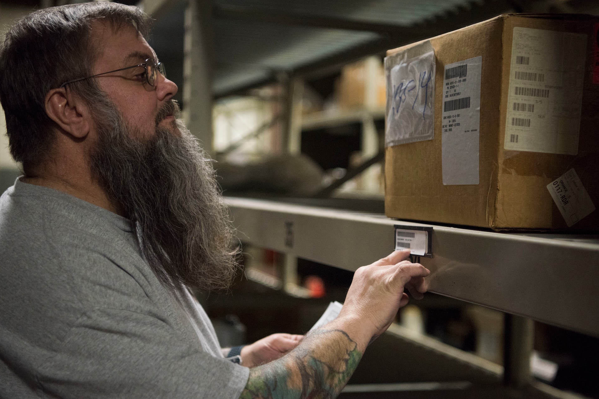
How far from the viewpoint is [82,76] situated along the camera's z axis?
1072mm

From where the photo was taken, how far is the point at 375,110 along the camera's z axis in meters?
3.88

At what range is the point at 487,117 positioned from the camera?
2.60ft

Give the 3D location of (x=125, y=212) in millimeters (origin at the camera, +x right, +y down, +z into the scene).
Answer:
(-357, 27, 1117)

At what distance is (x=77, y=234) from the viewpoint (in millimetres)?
895

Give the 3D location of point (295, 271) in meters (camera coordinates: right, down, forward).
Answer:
(-0.04, 0.63, 4.77)

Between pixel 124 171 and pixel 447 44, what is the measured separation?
2.14 feet

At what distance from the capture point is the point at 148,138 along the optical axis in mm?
1159

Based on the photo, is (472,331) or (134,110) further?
(472,331)

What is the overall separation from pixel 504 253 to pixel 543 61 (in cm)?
28

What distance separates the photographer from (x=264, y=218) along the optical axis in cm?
143

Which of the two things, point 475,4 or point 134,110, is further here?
point 475,4

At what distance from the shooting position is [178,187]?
118 cm

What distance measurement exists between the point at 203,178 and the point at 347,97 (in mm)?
3037

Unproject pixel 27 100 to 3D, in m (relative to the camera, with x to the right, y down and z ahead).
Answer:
(-0.53, -0.19, 1.06)

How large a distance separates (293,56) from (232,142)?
3401 mm

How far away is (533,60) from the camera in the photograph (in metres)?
0.77

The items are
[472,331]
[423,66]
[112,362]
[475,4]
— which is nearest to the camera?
[112,362]

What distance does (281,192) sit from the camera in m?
2.51

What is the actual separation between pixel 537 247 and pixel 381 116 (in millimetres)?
3352

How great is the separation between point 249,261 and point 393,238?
4.37 m

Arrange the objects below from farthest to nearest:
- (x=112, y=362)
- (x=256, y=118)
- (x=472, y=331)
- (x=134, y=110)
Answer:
(x=256, y=118), (x=472, y=331), (x=134, y=110), (x=112, y=362)
